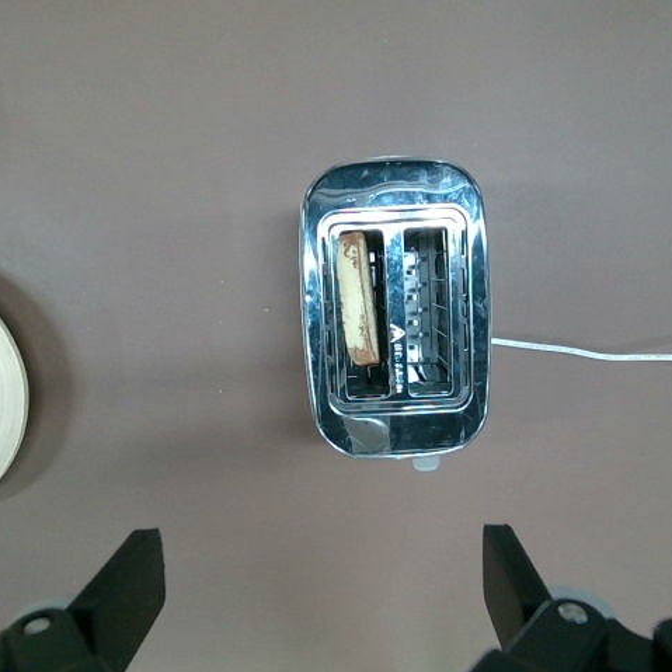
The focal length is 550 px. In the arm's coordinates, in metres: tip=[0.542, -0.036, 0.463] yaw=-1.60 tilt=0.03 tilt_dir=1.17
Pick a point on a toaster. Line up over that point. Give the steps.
Toaster: at (394, 331)
Spot straight below the gripper: (354, 368)
Offset right in the picture ≈ 0.034 m
Offset up in the picture ≈ 0.036 m
Picture right, in the arm's axes = (cos(yaw), sin(yaw)) = (cos(-1.60), sin(-1.60)) = (-0.029, -1.000)
Picture up, in the arm's axes = (-sin(yaw), cos(yaw)) = (1.000, -0.029)
Move = offset right · picture right + offset up · picture up = 0.034 · (-0.029, -1.000) + 0.036 · (1.000, -0.029) = (0.035, -0.035) m
New position = tip + move = (0.542, -0.036) + (0.035, -0.035) = (0.577, -0.071) m
Distance to move = √(0.035² + (-0.035)²) = 0.049 m
Lined up before moving (within 0.02 m)? 0.049 ≥ 0.02, so no
